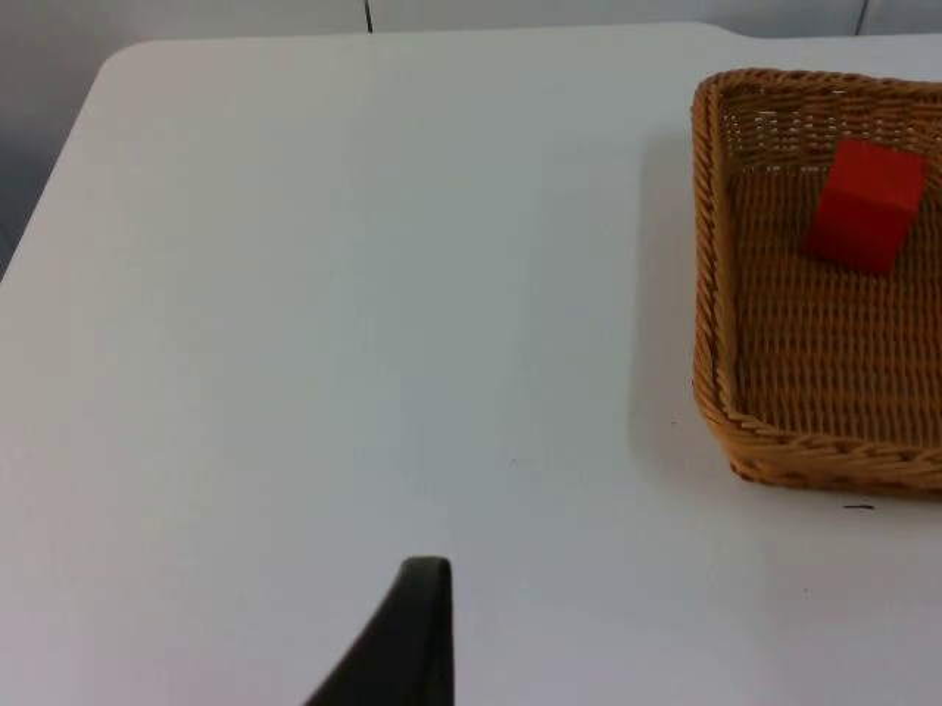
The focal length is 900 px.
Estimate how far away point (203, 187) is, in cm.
61.1
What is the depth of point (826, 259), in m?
0.525
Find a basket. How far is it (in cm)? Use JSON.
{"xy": [826, 280], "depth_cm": 52.0}
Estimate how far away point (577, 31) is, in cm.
72.3
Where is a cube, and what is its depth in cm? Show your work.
Position in the image: (866, 202)
Endpoints: (848, 266), (887, 147)
Span in pixels = √((887 − 848)² + (266 − 147)²) = 125 px
Actual span ≈ 6.8 cm
Depth = focal length × actual span / span in pixels = 900 × 6.8 / 125 = 49.0 cm
